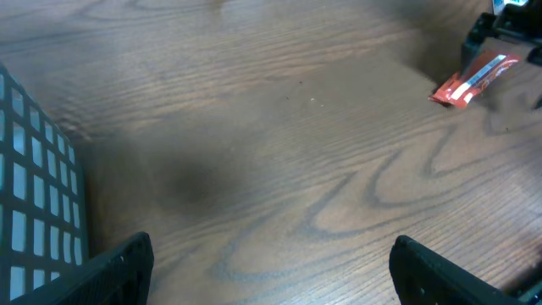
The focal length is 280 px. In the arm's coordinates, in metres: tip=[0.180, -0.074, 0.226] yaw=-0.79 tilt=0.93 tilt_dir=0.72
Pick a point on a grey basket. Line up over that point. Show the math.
Grey basket: at (44, 238)
Going straight down, the gripper lands at: (253, 278)
Error right in the image ≈ -0.160 m
Error up in the image ≈ 0.020 m
Image right, in the arm's axes = (cos(yaw), sin(yaw)) = (cos(-0.79), sin(-0.79)) = (0.704, -0.710)
Image up, in the arm's axes = (-sin(yaw), cos(yaw)) = (0.710, 0.704)
Move = error right · image right + error up · image up = -0.160 · (0.704, -0.710) + 0.020 · (0.710, 0.704) = (-0.098, 0.128) m
Goal = tip + move = (0.180, -0.074) + (-0.098, 0.128) = (0.082, 0.054) m
Distance to move = √((-0.098)² + 0.128²) = 0.161 m
Lined up already (within 0.02 m)? 0.161 ≥ 0.02, so no
